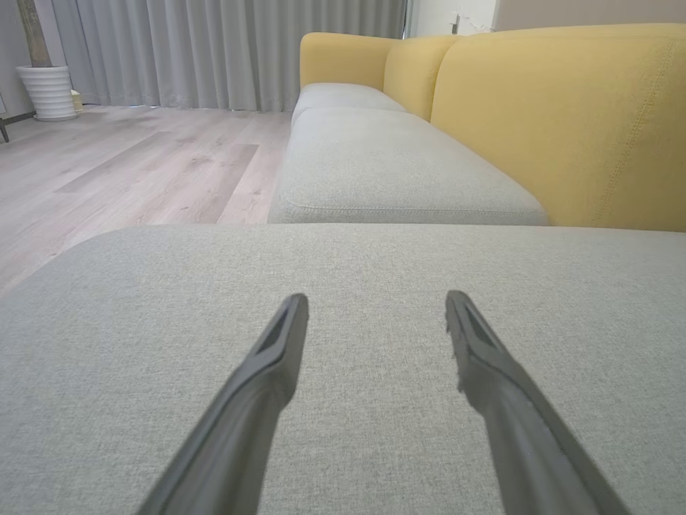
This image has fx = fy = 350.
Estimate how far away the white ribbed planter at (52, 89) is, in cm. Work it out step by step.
True size ≈ 30.1 cm
Edges: (30, 98), (71, 83)
Size in the image = sqrt((71 - 30)^2 + (98 - 83)^2) = 44 px
Depth = focal length * true size / size in the image = 350 * 30.1 / 44 = 239.4 cm
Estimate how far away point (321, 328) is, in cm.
28.0
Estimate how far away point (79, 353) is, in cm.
24.8
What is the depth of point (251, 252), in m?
0.382
